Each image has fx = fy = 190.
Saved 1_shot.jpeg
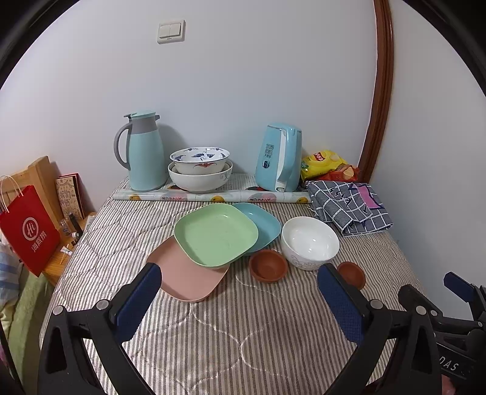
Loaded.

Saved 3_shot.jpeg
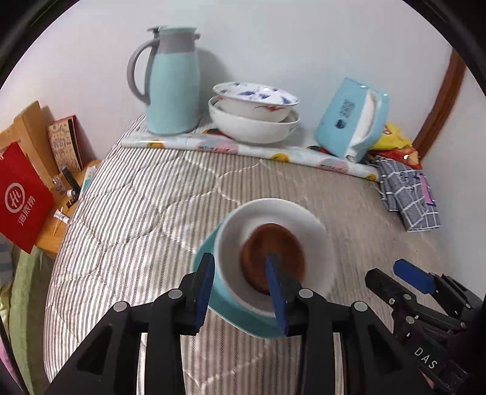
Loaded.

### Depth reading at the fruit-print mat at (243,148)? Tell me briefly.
Approximately 33.7 centimetres.

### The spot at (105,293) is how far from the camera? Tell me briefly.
Roughly 17.5 centimetres from the viewpoint.

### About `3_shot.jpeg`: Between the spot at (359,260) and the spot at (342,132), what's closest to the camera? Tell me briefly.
The spot at (359,260) is closer to the camera.

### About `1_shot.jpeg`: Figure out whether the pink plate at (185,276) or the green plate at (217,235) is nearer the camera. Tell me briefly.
The closer one is the pink plate.

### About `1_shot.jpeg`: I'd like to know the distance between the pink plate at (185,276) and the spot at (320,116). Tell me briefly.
roughly 66.8 centimetres

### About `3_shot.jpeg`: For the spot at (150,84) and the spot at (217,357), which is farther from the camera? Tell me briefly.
The spot at (150,84).

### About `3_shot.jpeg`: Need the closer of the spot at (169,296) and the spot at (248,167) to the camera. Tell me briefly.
Going with the spot at (169,296).

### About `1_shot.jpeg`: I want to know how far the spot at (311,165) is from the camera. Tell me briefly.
It's 59.3 centimetres away.

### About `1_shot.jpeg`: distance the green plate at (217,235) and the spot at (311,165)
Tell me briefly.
Somewhere around 42.4 centimetres.

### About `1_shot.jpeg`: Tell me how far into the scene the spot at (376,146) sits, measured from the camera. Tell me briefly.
59.6 centimetres from the camera.

